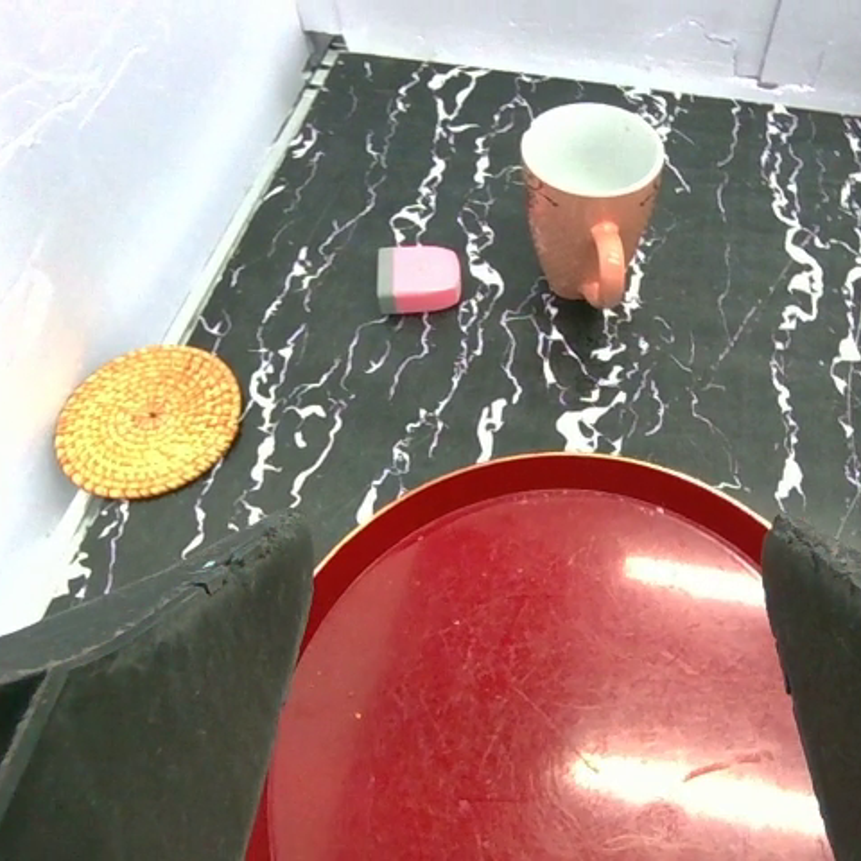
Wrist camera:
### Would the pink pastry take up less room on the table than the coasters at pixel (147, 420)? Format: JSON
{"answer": "yes"}

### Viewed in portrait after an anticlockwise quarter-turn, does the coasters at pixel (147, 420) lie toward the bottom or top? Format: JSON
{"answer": "bottom"}

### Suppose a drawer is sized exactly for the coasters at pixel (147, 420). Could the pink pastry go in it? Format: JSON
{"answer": "yes"}

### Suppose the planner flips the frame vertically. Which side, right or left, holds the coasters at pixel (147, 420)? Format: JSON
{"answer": "left"}

